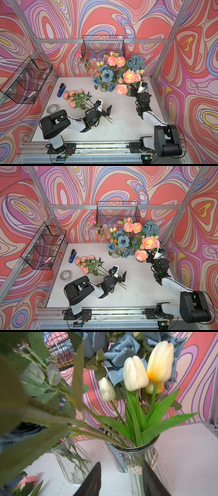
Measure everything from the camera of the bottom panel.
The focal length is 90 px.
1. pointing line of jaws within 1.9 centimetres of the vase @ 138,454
no
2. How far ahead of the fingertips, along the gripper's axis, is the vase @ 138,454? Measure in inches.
1.8 inches
